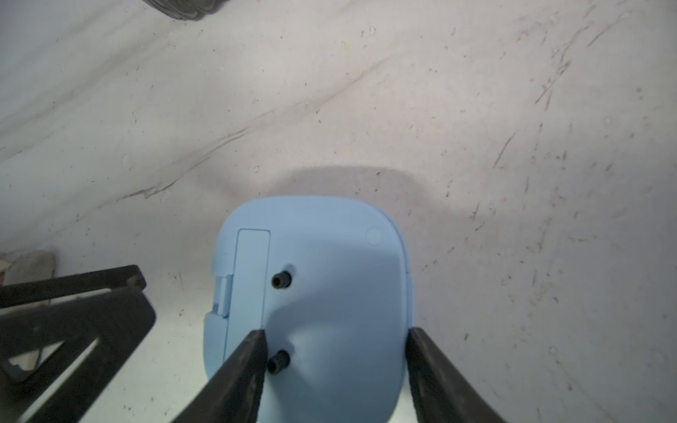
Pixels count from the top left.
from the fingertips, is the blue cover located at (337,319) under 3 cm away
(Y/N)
Y
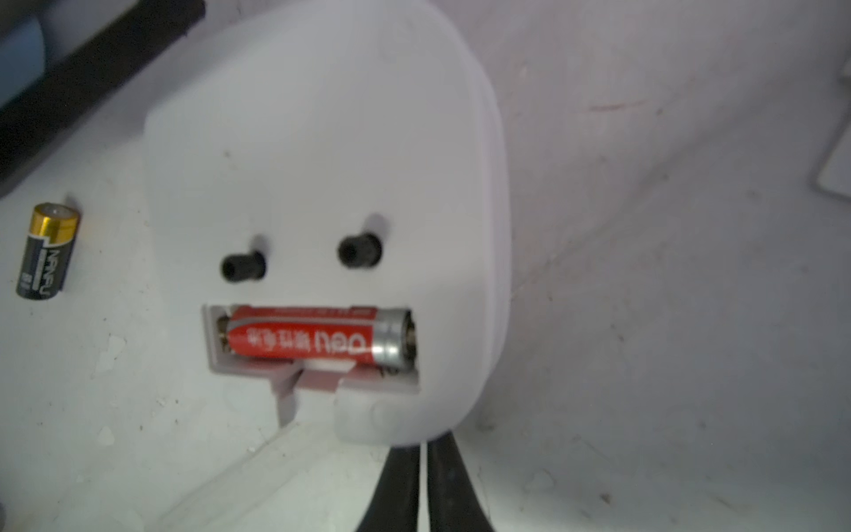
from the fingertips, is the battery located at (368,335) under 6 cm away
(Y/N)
Y
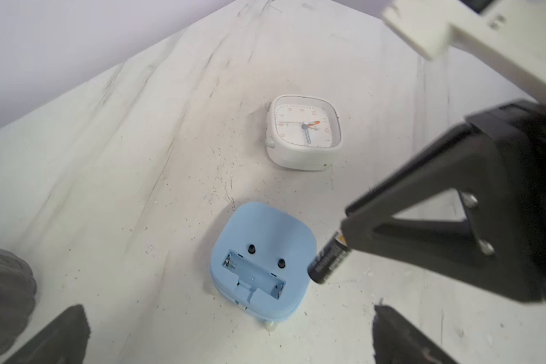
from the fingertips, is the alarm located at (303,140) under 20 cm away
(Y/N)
N
